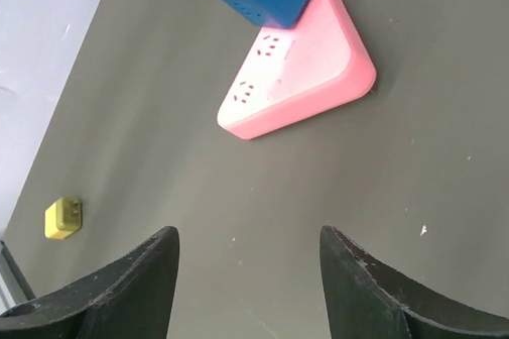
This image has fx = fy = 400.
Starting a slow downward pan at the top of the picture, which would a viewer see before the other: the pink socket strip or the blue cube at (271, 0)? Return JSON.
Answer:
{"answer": "the blue cube"}
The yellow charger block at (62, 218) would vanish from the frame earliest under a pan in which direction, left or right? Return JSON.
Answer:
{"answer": "right"}
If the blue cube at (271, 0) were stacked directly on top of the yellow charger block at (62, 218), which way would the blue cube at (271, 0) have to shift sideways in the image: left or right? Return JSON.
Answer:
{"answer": "left"}
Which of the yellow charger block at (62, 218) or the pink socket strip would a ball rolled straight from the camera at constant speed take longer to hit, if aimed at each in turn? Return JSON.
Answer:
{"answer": "the yellow charger block"}
